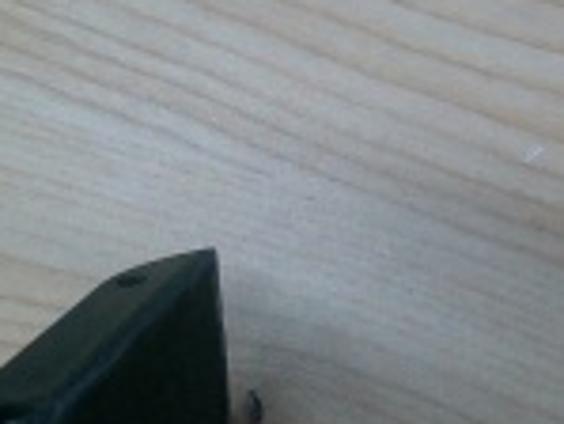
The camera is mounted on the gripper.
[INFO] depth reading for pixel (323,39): 0.137 m.
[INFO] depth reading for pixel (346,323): 0.112 m.
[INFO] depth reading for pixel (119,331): 0.078 m.
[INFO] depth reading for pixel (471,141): 0.122 m.
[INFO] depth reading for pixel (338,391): 0.107 m.
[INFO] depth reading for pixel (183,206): 0.127 m.
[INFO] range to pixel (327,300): 0.114 m.
